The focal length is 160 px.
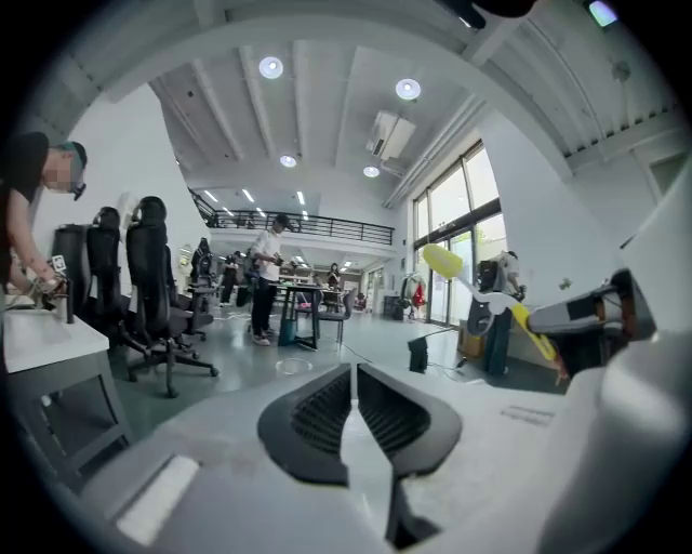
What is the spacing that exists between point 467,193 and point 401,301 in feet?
11.354

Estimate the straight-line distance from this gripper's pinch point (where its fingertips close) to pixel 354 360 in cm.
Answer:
174.1

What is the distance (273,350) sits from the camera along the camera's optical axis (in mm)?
1658

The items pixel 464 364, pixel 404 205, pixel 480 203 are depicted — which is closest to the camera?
pixel 464 364

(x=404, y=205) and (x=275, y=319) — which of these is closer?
(x=275, y=319)

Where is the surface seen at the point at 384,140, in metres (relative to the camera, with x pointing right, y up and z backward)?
(0.853, 3.640, -3.320)

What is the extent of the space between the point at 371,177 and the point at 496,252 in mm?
5727

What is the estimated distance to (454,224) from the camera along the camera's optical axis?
338.4cm

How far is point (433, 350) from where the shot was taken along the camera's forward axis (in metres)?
2.118

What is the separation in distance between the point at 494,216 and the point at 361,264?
5.278m

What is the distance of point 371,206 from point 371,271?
9.217 ft

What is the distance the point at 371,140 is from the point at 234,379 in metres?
5.742

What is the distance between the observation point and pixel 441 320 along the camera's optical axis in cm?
380.5

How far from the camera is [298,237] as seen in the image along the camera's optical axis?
18.647 feet

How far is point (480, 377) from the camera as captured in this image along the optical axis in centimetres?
121.9

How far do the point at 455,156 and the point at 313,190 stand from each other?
5.151 meters

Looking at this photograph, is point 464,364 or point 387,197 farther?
point 387,197

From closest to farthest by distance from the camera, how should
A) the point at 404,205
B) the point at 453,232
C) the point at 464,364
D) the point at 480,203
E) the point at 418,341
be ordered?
the point at 418,341 < the point at 464,364 < the point at 480,203 < the point at 453,232 < the point at 404,205

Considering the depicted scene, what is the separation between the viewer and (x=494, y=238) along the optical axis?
2.437m

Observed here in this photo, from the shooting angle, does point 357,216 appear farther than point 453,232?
Yes

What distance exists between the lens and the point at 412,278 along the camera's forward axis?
14.861 ft

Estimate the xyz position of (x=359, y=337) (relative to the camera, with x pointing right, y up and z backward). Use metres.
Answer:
(0.145, -0.914, -2.649)

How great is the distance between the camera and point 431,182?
13.959 ft

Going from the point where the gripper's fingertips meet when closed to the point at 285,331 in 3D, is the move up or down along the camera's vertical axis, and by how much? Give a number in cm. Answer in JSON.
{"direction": "down", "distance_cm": 55.2}

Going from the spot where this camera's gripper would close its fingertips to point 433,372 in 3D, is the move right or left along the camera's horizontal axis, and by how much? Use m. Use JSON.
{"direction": "right", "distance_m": 0.817}

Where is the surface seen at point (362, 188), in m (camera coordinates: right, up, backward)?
(0.495, 3.914, -6.211)

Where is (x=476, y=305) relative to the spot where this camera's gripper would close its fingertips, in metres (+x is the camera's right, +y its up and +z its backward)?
(1.270, -0.181, -1.303)
